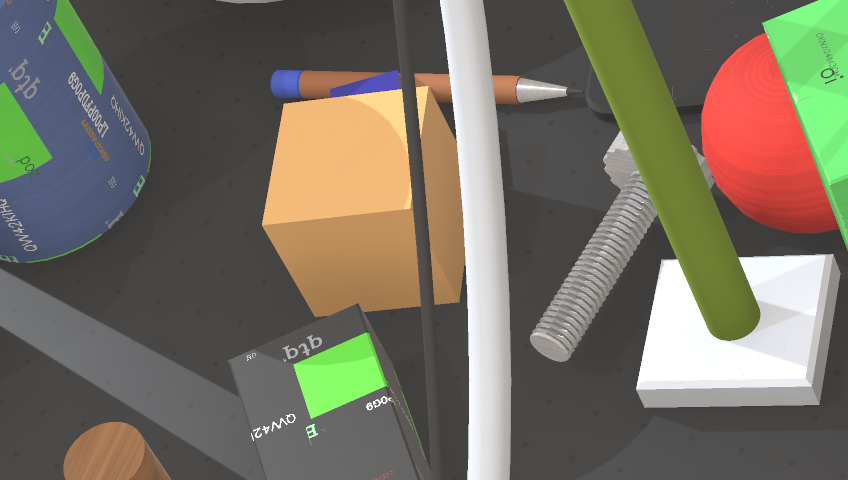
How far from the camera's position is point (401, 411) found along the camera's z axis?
119.1 centimetres

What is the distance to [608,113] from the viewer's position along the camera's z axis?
1.268 metres

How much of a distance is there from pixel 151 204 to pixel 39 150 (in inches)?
2.58

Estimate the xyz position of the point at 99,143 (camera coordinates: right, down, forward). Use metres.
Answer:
(-0.121, -0.036, 1.293)

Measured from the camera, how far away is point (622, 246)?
120.5 cm

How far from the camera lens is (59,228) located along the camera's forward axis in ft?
4.275

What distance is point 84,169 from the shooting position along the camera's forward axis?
1.292 metres

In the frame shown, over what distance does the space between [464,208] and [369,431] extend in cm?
22.7

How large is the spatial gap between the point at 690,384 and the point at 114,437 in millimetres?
195

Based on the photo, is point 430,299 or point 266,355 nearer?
point 430,299

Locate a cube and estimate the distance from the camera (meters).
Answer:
(363, 202), 1.213 meters

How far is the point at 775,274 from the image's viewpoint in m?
1.187

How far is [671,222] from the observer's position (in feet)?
3.701

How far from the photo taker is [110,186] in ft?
4.283

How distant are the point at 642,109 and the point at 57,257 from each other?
321mm

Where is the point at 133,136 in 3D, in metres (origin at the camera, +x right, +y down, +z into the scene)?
(-0.111, -0.039, 1.317)

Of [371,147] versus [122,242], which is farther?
[122,242]

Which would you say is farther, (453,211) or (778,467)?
(453,211)
